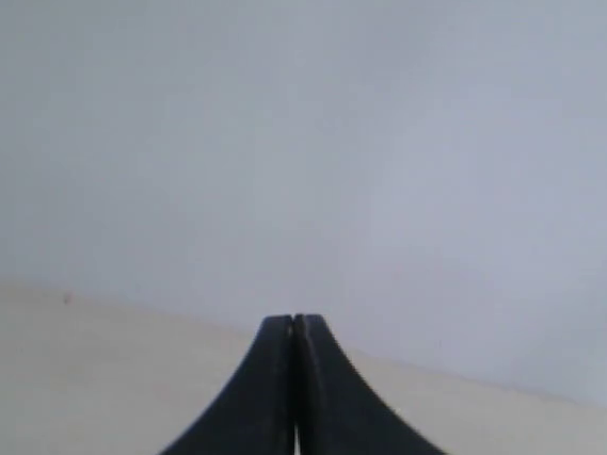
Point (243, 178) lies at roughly 0.591 metres from the camera.
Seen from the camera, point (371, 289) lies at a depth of 0.662 metres.
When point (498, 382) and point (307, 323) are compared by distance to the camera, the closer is point (307, 323).
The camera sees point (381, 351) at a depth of 0.705 metres.
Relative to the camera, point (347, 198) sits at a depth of 0.604 metres.
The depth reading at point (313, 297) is 0.670 metres.
